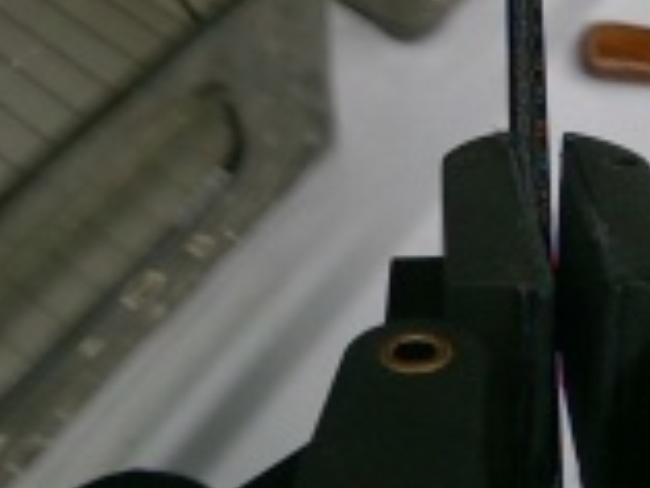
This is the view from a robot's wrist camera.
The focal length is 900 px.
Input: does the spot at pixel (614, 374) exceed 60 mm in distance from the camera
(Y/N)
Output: Y
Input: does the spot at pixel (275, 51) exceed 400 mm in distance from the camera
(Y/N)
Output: N
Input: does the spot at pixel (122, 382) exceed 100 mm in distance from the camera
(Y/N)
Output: Y
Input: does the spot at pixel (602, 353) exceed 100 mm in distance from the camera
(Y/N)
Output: N
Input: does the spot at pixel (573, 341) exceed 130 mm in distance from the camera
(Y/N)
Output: N
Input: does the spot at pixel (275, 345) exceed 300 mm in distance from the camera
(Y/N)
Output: N
